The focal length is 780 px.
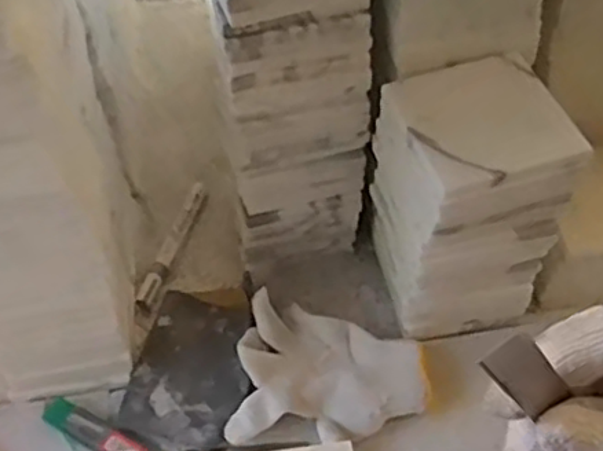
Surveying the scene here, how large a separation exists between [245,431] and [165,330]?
13.1 cm

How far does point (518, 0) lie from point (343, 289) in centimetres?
29.1

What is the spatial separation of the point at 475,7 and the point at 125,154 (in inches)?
14.90

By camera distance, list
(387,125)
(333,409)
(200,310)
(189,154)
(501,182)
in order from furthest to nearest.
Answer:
1. (189,154)
2. (200,310)
3. (333,409)
4. (387,125)
5. (501,182)

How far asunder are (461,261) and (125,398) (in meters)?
0.29

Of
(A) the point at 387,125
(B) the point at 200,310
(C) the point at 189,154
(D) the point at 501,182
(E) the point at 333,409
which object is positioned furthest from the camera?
(C) the point at 189,154

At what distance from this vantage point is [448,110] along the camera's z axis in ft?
1.73

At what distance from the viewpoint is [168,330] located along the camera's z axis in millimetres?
679

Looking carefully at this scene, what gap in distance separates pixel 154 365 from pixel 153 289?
79 mm

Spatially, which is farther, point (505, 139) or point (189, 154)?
point (189, 154)

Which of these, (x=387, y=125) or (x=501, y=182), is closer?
(x=501, y=182)

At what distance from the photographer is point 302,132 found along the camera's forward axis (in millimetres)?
580

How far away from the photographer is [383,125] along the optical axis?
1.852 ft

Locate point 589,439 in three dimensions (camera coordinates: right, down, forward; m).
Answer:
(0.097, 0.072, 0.269)

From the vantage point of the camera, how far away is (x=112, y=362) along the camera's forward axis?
627 mm

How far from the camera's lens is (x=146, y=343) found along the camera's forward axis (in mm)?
670

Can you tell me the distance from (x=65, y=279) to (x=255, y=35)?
0.21 m

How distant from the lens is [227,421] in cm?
60.2

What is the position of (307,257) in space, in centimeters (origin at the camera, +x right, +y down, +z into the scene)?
(0.6, 3.0, 72.0)

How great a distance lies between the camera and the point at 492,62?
55.3cm

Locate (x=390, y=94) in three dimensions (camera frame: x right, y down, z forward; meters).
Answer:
(0.061, -0.090, 0.543)

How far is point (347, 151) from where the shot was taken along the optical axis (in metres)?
0.61
